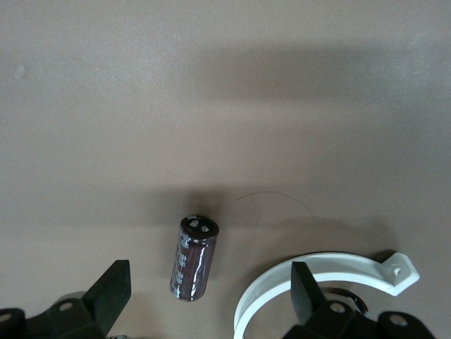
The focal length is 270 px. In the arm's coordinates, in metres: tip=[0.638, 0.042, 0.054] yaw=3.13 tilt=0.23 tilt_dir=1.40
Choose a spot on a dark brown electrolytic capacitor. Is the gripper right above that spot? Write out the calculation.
Dark brown electrolytic capacitor: at (194, 257)
Going straight down, the gripper lands at: (215, 241)
Offset right in the picture ≈ -0.015 m
Offset up in the picture ≈ -0.009 m
Picture right, in the arm's axes = (cos(yaw), sin(yaw)) = (cos(3.13), sin(3.13)) = (-1.000, 0.012)
Picture up, in the arm's axes = (-sin(yaw), cos(yaw)) = (-0.012, -1.000)
Move = offset right · picture right + offset up · picture up = -0.015 · (-1.000, 0.012) + (-0.009) · (-0.012, -1.000) = (0.015, 0.009) m
New position = tip + move = (0.638, 0.042) + (0.015, 0.009) = (0.653, 0.051) m
Length of the move = √(0.015² + 0.009²) = 0.017 m
Lined up (within 0.02 m)? 0.017 < 0.02, so yes
